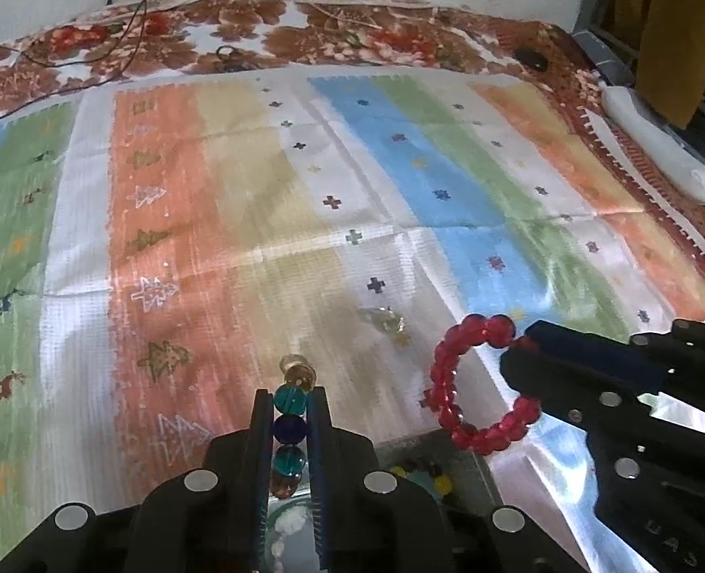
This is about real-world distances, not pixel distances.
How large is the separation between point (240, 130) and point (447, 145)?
0.290m

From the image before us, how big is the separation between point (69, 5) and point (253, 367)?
3.047ft

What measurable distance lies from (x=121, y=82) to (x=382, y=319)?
583 millimetres

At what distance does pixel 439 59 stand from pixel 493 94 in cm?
14.8

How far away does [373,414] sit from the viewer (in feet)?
0.986

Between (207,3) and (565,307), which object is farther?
(207,3)

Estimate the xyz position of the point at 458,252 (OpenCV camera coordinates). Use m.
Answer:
(0.110, -0.035, 0.420)

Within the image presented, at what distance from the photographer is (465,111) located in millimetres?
674

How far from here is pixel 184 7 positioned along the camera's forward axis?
0.704 meters

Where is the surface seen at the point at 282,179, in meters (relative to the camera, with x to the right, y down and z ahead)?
(-0.075, -0.119, 0.446)

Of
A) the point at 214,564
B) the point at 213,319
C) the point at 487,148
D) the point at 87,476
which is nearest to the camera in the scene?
the point at 214,564

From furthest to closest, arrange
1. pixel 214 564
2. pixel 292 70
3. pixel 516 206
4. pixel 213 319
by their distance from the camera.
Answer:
1. pixel 292 70
2. pixel 516 206
3. pixel 213 319
4. pixel 214 564

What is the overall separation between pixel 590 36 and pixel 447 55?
0.639m

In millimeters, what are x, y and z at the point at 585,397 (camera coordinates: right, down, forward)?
(76, 34, 116)

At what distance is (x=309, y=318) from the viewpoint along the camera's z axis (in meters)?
0.343

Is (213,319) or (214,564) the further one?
(213,319)

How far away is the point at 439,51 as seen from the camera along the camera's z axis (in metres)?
0.812

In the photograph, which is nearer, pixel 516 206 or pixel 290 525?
pixel 290 525

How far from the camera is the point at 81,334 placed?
28.4cm

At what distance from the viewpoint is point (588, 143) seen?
0.731m

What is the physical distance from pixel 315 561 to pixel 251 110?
54.3 centimetres

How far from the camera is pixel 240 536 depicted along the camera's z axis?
0.062m

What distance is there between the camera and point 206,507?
0.218 feet
